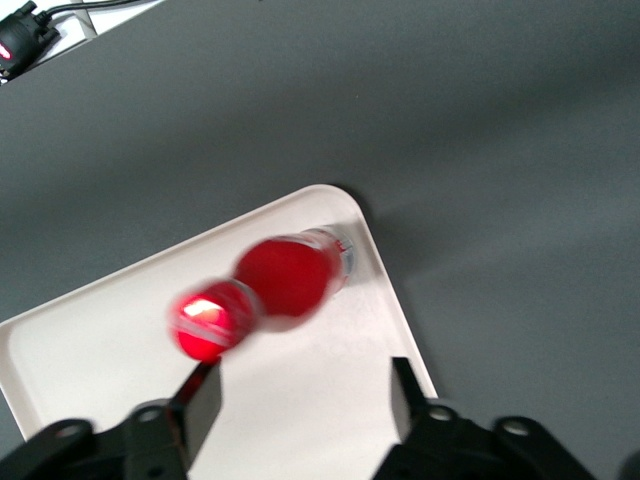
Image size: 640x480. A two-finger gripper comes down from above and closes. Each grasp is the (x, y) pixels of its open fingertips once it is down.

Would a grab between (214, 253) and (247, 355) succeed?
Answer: Yes

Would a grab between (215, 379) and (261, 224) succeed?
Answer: Yes

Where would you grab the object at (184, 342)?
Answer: [[219, 243], [294, 335]]

